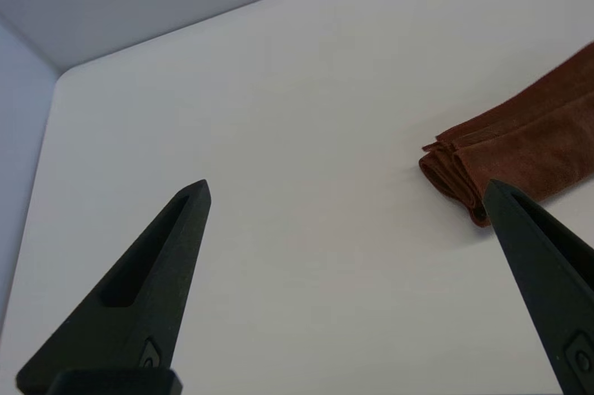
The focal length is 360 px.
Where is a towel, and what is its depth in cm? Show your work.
Location: (549, 134)
Edge pixels: (528, 87), (584, 179)
Size in pixels = sqrt((584 - 528)^2 + (179 - 87)^2) = 108 px
Real size: about 8.7 cm
Distance = focal length * real size / size in pixels = 360 * 8.7 / 108 = 29.0 cm
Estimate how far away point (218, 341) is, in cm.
29.8
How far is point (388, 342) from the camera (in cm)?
26.9
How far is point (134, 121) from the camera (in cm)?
44.2
